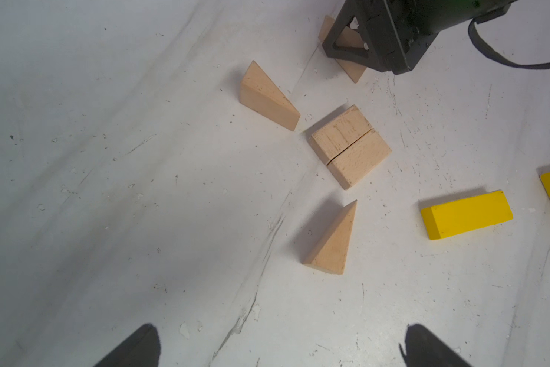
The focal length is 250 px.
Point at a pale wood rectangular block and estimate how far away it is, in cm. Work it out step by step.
Location: (368, 151)
Edge pixels: (335, 178), (383, 140)
Size in pixels = √((383 - 335)² + (178 - 140)²) = 61 px
Actual size ≈ 6.1 cm
Distance from the camera = focal length × actual size / size in pixels = 250 × 6.1 / 61 = 25.0 cm
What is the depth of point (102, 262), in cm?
19.2
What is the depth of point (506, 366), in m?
0.23
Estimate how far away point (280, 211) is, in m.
0.23
